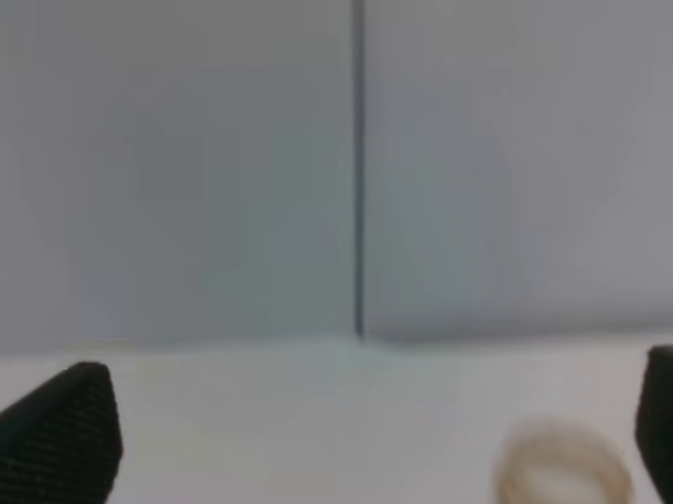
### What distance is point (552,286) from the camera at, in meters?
0.559 m.

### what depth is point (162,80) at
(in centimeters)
45.3 cm.

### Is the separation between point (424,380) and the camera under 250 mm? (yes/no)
No.

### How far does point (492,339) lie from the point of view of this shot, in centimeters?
57.0 cm.

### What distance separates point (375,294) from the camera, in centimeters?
54.4 cm.

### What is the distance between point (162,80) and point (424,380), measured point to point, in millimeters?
292 mm.

